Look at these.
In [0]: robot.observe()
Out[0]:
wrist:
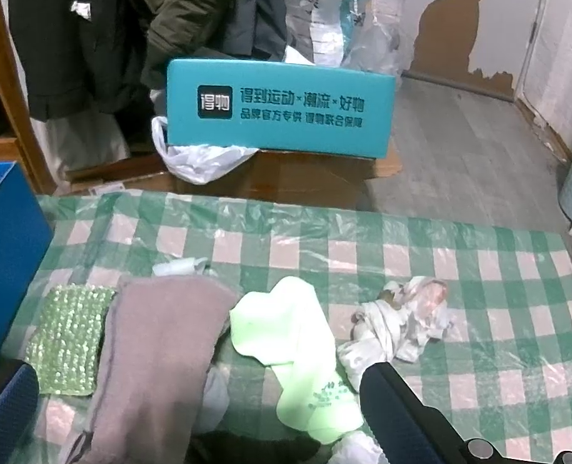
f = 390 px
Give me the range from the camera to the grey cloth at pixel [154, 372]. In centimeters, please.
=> Approximately 24.0cm.
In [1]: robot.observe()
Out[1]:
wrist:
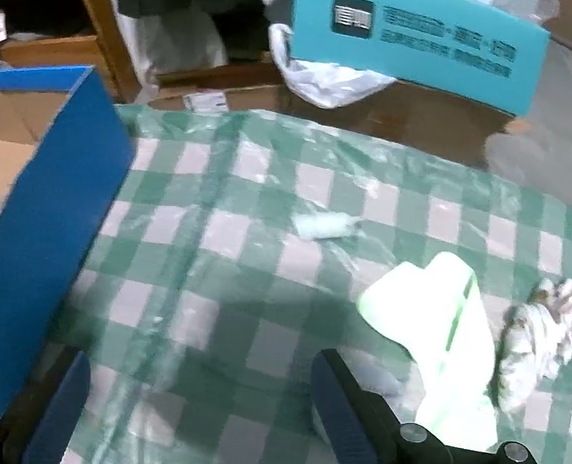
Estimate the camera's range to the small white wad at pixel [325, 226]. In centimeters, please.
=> Approximately 28.5cm.
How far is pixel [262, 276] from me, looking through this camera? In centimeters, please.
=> Approximately 27.4cm.
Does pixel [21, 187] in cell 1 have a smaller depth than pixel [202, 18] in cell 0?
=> Yes.
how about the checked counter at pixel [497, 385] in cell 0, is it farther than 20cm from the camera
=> Yes.
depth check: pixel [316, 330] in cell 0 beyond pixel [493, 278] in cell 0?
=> No.
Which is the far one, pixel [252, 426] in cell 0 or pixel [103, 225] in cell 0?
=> Pixel [103, 225] in cell 0.
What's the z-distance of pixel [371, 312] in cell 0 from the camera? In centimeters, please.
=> Approximately 32.3cm.
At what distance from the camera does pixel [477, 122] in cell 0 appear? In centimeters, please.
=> Approximately 139.0cm.
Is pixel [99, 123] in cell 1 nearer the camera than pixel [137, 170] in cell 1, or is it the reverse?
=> Pixel [99, 123] in cell 1.
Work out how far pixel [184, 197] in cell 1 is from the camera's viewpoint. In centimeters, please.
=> Approximately 30.3cm.
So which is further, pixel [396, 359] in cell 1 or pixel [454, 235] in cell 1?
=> Pixel [454, 235] in cell 1.
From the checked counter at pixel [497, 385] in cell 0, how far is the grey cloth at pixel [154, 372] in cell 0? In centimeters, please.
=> Approximately 31.6cm.
